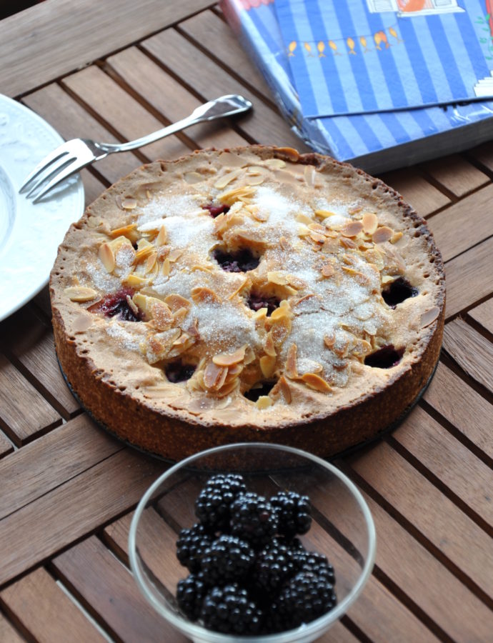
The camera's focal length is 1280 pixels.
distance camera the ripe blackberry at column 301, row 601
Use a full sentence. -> Judging by eye, the ripe blackberry at column 301, row 601 is 58.1 centimeters from the camera.
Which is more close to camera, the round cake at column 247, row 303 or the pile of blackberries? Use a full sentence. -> From the camera's viewpoint, the closer of the round cake at column 247, row 303 and the pile of blackberries is the pile of blackberries.
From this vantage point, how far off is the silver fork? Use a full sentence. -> In this image, the depth of the silver fork is roughly 84.5 centimeters.
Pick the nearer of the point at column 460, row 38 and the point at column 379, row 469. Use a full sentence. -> Of the point at column 379, row 469 and the point at column 460, row 38, the one nearer the lens is the point at column 379, row 469.
